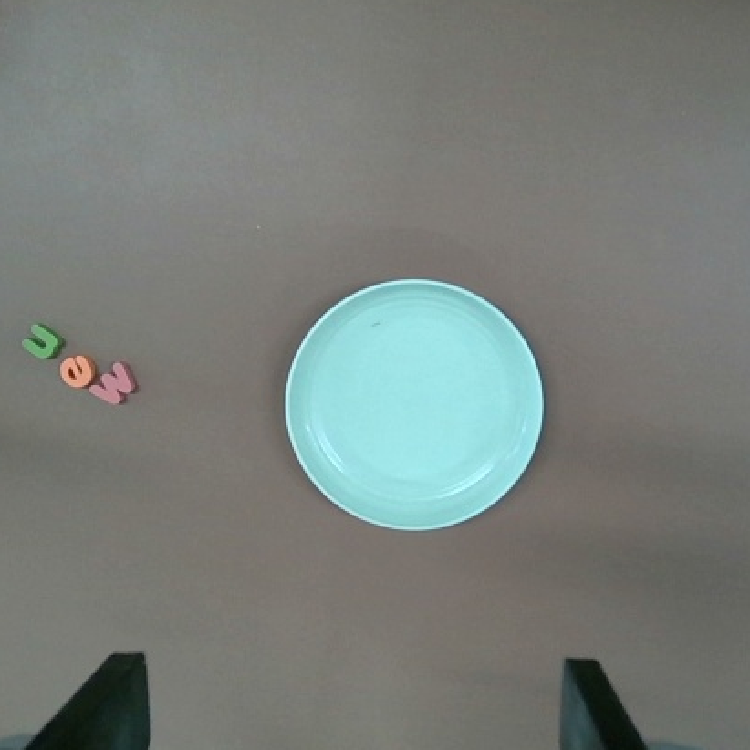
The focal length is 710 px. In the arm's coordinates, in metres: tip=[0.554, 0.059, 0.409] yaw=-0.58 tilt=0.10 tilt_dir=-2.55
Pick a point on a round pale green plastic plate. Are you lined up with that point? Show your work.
Round pale green plastic plate: pixel (413, 391)
Going straight down, the gripper lands at: (408, 386)
Error right in the image ≈ 0.004 m
Error up in the image ≈ -0.004 m
Image right, in the arm's axes = (cos(yaw), sin(yaw)) = (cos(-0.58), sin(-0.58)) = (0.836, -0.548)
Image up, in the arm's axes = (-sin(yaw), cos(yaw)) = (0.548, 0.836)
Move = error right * image right + error up * image up = 0.004 * (0.836, -0.548) + (-0.004) * (0.548, 0.836) = (0.001, -0.006) m
New position = tip + move = (0.554, 0.059) + (0.001, -0.006) = (0.555, 0.053) m
Distance to move = sqrt(0.001^2 + (-0.006)^2) = 0.006 m
Lined up (within 0.02 m)? 0.006 < 0.02, so yes
